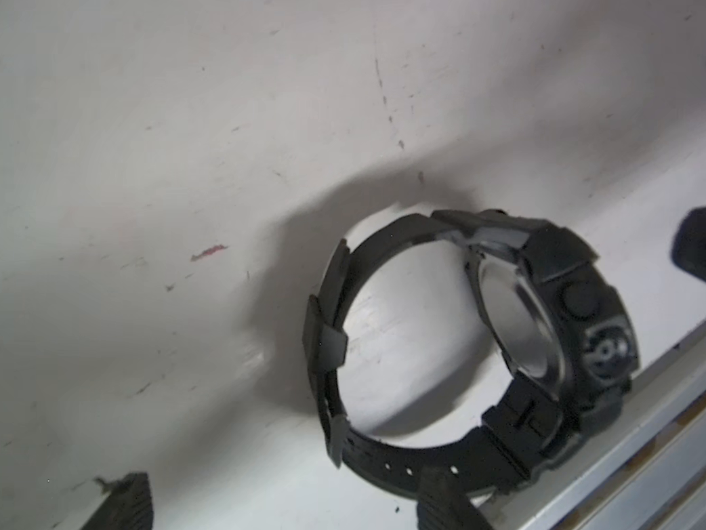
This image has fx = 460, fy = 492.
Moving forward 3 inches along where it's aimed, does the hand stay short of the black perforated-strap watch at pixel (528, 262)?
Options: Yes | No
No
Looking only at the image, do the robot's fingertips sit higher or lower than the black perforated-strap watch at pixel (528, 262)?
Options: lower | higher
lower
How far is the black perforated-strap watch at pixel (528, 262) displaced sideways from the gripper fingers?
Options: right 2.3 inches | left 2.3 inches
right 2.3 inches
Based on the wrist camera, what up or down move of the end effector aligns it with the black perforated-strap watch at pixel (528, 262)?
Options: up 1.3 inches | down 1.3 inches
up 1.3 inches
